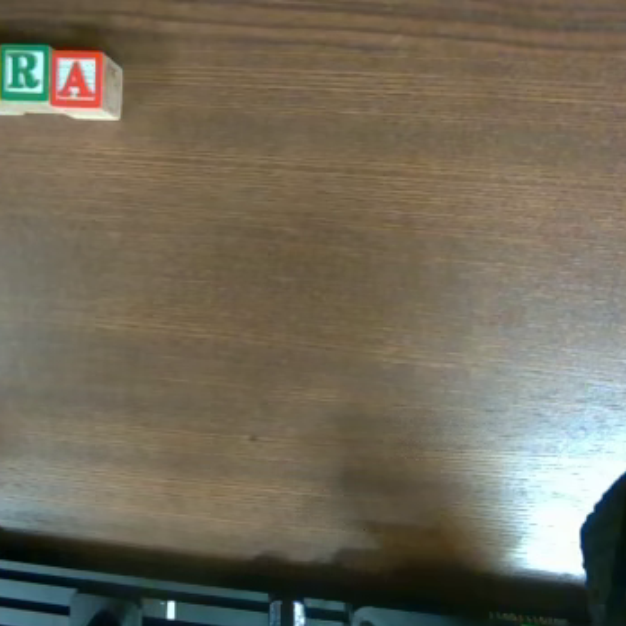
Q: Planning a pinch grasp on the cube near (26, 60): how wide is it?
[a] 3.1 inches [b] 1.8 inches [c] 1.1 inches [d] 0.6 inches
A: c
Q: Please tell me the depth of the cube near (26, 60) as seen from the camera.
[a] 6.3 inches [b] 12.7 inches [c] 3.1 inches
A: b
